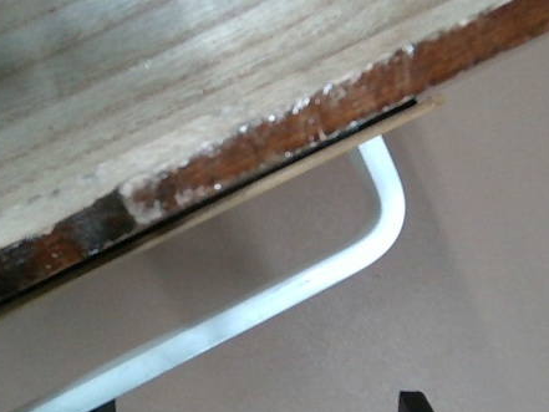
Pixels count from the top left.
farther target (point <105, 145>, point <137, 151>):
Point <105, 145>.
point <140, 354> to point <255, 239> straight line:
0.156 m.
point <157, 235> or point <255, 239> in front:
Point <157, 235>.
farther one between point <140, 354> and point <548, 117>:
Point <548, 117>.
